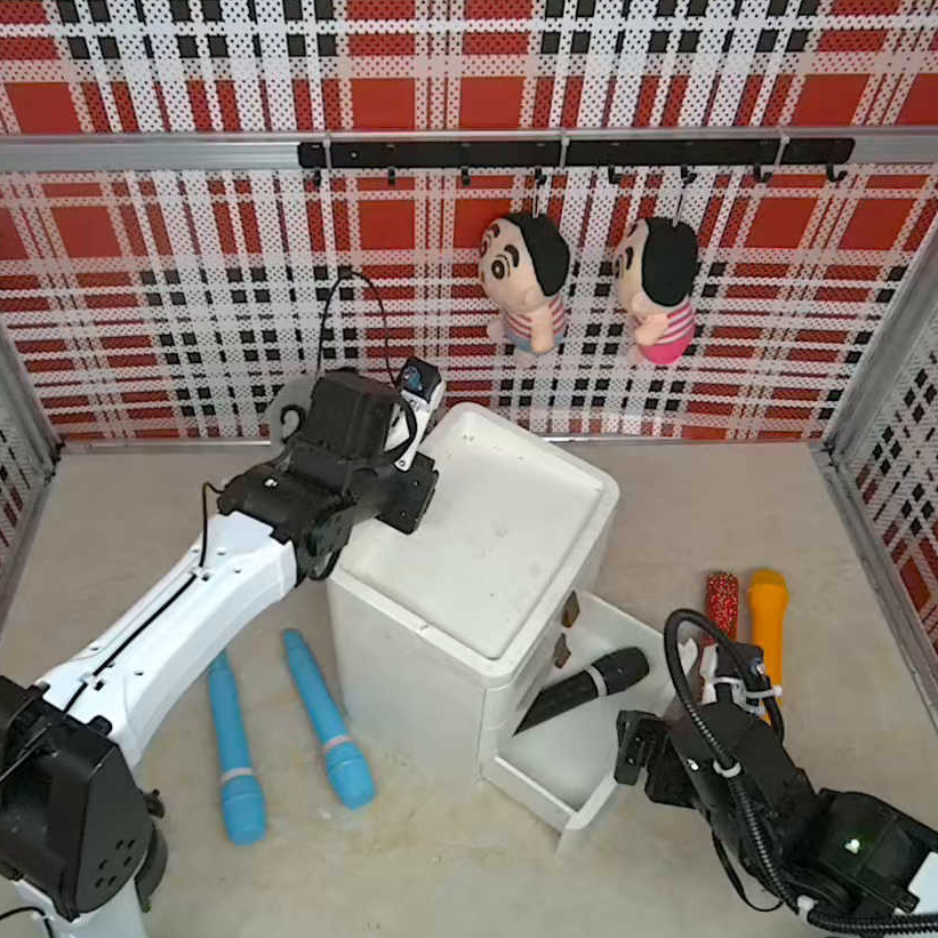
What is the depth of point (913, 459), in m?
1.11
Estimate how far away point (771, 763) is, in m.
0.58
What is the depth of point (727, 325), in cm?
114.1
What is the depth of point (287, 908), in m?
0.83
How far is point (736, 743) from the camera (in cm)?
57.9
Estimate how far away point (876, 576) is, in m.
1.11
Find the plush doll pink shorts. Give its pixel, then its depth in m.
(658, 261), 0.944 m
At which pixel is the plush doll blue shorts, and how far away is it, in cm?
(524, 264), 93.0 cm
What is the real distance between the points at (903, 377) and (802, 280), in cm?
20.8
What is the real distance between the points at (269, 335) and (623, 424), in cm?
54.4
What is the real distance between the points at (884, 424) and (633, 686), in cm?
57.9
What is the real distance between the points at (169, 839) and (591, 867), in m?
0.44
